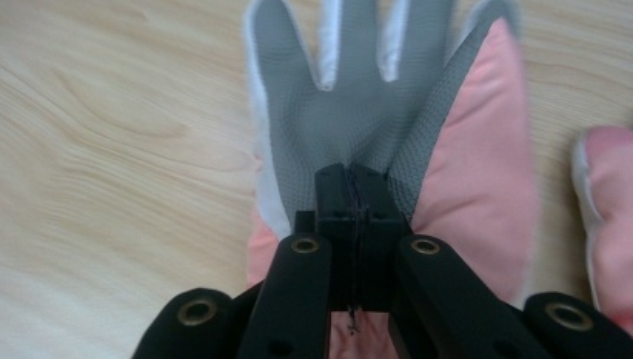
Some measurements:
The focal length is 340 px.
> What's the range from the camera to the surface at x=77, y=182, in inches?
6.7 in
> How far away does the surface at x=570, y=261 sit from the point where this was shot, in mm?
143 mm
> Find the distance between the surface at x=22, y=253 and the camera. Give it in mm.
157 mm
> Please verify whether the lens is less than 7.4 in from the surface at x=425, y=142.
Yep
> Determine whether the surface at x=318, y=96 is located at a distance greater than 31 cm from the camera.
Nope
